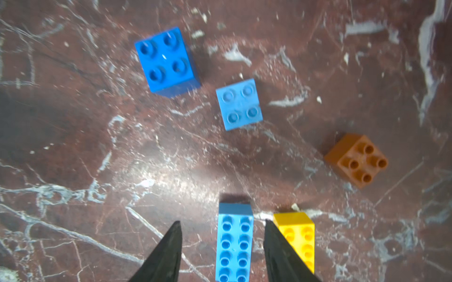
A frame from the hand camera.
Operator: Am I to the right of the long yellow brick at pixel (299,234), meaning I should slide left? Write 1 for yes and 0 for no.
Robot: 0
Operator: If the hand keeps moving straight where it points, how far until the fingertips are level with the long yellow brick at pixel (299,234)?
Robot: Looks like 3.0 cm.
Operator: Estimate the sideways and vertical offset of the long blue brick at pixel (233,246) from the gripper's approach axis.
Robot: You'd move 1.0 cm right and 6.0 cm down.
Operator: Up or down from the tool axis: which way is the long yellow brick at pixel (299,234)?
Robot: You'd move down.
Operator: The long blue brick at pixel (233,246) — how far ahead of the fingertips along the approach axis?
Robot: 2.7 cm forward.
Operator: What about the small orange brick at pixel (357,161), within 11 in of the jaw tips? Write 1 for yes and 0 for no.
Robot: 1
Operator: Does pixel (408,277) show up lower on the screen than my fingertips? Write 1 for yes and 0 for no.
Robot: 1.
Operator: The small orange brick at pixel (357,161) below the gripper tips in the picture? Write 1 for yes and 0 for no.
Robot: 0.
